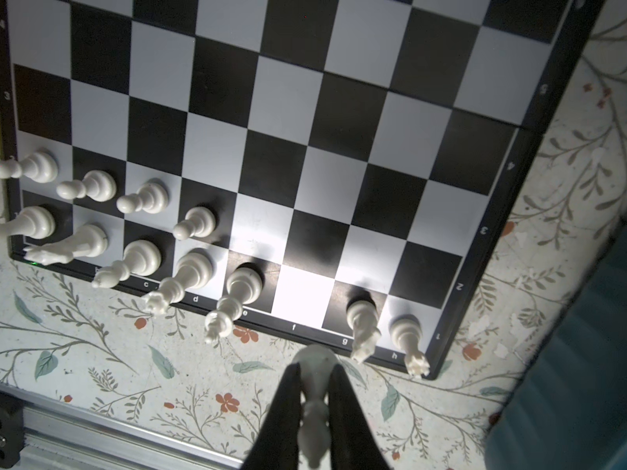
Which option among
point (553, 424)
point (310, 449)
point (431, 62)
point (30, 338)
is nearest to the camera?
point (310, 449)

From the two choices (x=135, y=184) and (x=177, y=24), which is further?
(x=135, y=184)

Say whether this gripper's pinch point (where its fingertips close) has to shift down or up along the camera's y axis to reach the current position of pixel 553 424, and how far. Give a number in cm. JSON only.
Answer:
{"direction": "down", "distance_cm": 4.6}

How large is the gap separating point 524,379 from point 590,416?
4.7 centimetres

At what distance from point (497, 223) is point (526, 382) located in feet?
0.351

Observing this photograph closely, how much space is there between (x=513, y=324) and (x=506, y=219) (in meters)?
0.074

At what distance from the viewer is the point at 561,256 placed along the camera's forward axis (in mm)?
153

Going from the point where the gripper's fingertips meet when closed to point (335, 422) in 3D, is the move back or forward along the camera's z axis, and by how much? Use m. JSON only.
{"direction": "back", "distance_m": 0.027}

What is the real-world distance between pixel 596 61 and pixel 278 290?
197 millimetres

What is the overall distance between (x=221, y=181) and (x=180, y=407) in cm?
18.0

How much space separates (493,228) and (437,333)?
0.211ft

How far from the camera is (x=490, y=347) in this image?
17.4cm

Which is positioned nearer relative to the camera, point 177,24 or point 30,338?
point 177,24

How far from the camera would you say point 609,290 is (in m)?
0.136

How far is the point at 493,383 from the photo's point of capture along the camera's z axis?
0.594 ft

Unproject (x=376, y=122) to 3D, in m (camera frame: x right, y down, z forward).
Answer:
(0.031, -0.052, 0.128)

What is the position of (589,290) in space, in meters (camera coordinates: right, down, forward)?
(0.155, 0.029, 0.147)

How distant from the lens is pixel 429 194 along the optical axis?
0.135 meters

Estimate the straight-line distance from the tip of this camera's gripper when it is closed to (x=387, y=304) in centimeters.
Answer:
7.3

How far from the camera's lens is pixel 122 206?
0.415 ft

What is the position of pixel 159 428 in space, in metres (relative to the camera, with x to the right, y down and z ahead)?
(-0.127, 0.150, 0.223)

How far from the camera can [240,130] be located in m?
0.135

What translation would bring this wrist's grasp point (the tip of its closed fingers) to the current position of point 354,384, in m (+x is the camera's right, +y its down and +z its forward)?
(0.029, 0.052, 0.097)

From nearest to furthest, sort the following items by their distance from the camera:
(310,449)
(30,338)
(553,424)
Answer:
(310,449)
(553,424)
(30,338)

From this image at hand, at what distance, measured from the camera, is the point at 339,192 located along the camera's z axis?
139 millimetres

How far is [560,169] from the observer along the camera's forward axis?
0.141 m

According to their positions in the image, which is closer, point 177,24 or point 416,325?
point 177,24
